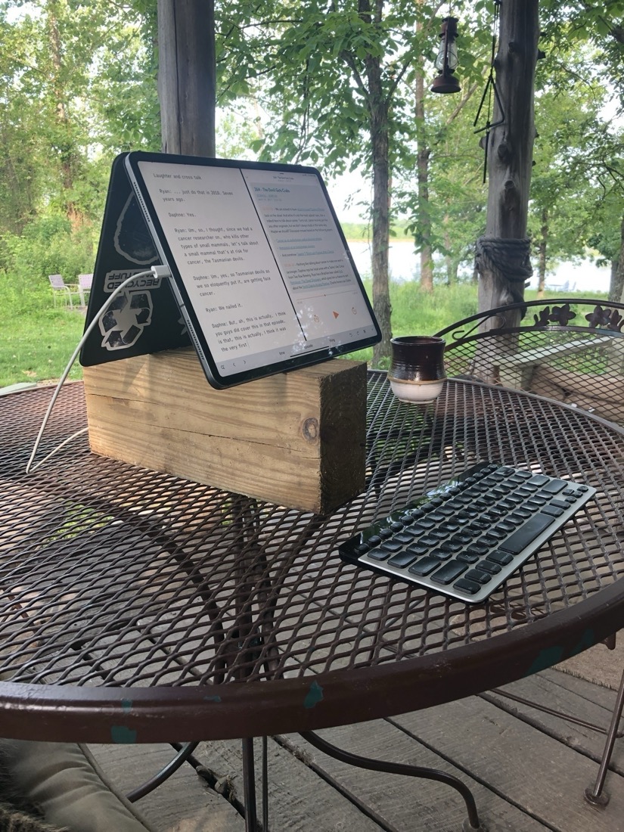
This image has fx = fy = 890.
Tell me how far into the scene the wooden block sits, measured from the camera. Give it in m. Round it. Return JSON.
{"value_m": 0.84}
